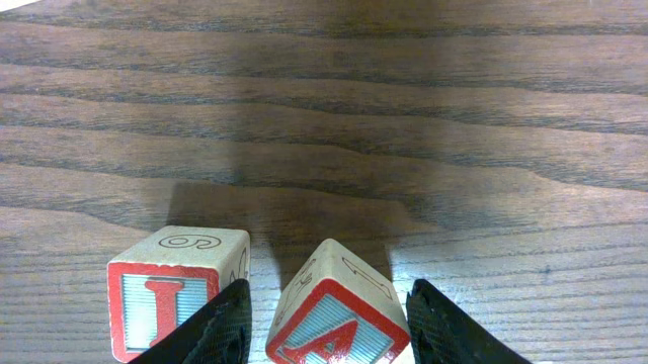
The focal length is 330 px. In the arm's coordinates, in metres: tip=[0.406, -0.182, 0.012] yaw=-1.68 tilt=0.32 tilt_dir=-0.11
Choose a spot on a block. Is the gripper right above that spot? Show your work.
Block: at (176, 268)
Going straight down, the gripper lands at: (323, 298)
Gap right in the picture ≈ -0.037 m
Gap up in the picture ≈ 0.013 m
Picture right, in the arm's axes = (cos(yaw), sin(yaw)) = (cos(-1.68), sin(-1.68)) = (-0.109, -0.994)
Picture up, in the arm's axes = (-sin(yaw), cos(yaw)) = (0.994, -0.109)
Move = gap right * picture right + gap up * picture up = -0.037 * (-0.109, -0.994) + 0.013 * (0.994, -0.109) = (0.017, 0.035) m
Target = tip + move = (0.406, -0.182) + (0.017, 0.035) = (0.423, -0.147) m
Length of the move = sqrt(0.017^2 + 0.035^2) = 0.039 m
Lined up (within 0.02 m)? 0.039 >= 0.02, so no
